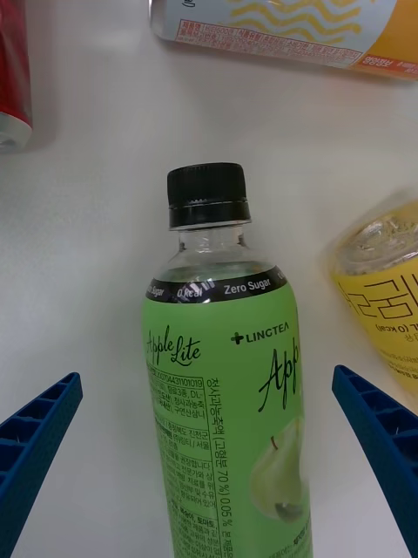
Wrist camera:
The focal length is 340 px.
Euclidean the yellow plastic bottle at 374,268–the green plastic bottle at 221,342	7.3 cm
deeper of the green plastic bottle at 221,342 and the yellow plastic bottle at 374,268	The yellow plastic bottle
